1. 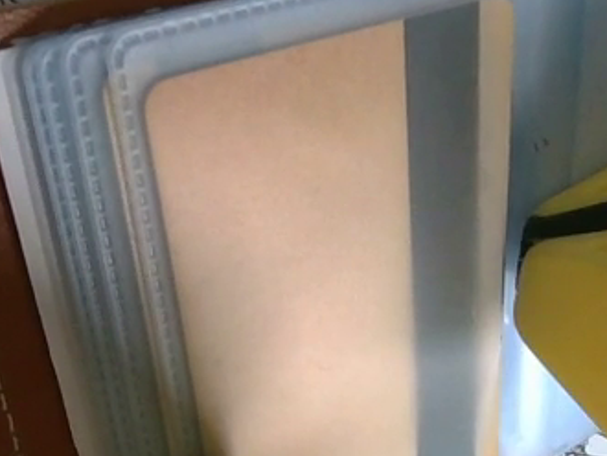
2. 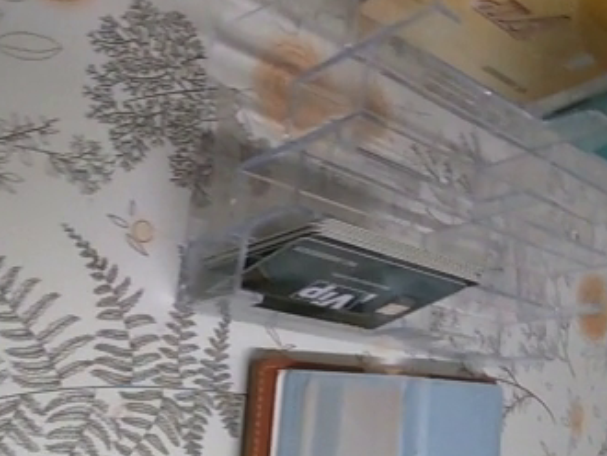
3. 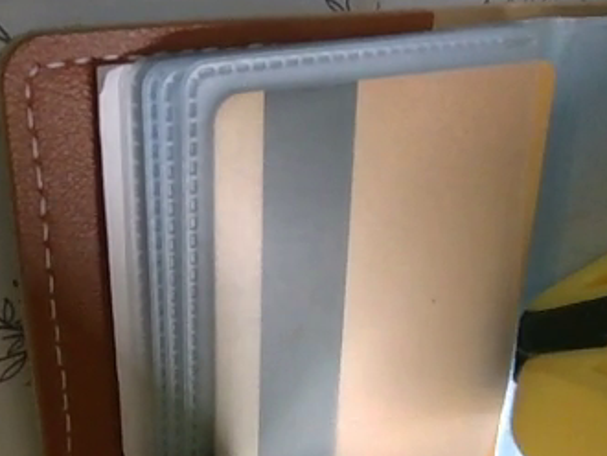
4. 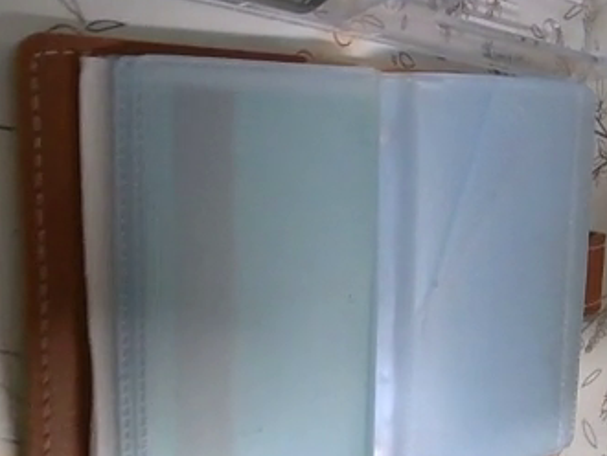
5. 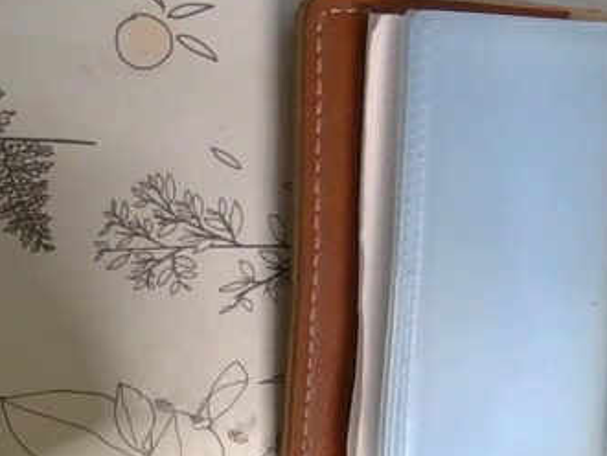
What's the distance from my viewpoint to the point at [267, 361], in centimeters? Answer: 12.0 centimeters
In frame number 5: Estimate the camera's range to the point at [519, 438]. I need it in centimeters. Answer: 14.0 centimeters
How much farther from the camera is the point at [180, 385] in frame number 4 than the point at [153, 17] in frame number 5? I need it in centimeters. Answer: 2.4 centimeters
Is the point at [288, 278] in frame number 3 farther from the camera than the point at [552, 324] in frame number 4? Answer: no
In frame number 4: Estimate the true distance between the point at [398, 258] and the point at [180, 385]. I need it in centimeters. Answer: 5.6 centimeters
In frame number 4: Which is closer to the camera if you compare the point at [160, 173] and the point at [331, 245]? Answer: the point at [160, 173]
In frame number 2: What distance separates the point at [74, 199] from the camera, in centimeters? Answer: 21.6 centimeters
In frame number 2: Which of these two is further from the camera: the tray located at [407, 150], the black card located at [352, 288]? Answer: the tray
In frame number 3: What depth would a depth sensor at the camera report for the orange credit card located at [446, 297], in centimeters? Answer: 10.5 centimeters
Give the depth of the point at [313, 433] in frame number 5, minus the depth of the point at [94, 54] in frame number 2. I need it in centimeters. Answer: -10.4 centimeters
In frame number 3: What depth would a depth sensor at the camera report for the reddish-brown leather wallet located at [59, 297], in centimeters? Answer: 7.5 centimeters
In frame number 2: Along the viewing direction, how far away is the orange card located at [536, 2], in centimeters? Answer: 20.8 centimeters
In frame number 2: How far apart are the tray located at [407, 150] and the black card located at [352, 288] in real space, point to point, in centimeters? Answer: 10.3 centimeters
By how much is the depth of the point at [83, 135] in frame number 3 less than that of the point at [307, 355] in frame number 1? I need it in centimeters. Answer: 2.2 centimeters
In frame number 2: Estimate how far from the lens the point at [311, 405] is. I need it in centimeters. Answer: 26.7 centimeters
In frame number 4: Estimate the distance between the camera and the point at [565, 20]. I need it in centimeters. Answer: 20.8 centimeters
